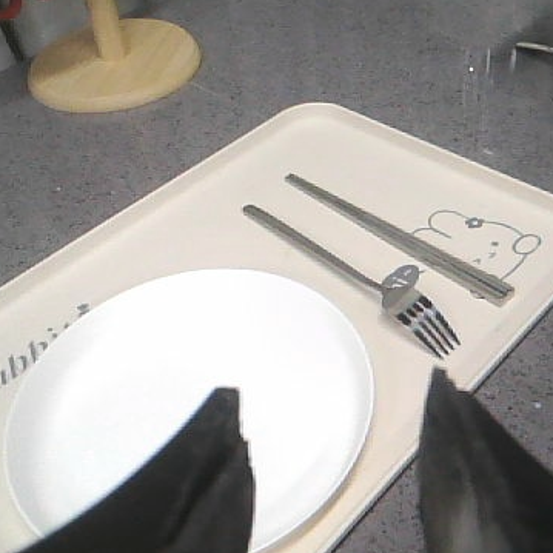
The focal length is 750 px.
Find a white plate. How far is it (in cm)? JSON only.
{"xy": [119, 382], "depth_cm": 41.1}
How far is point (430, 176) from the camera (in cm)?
53.2
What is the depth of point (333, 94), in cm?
62.7
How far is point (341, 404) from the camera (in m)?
0.39
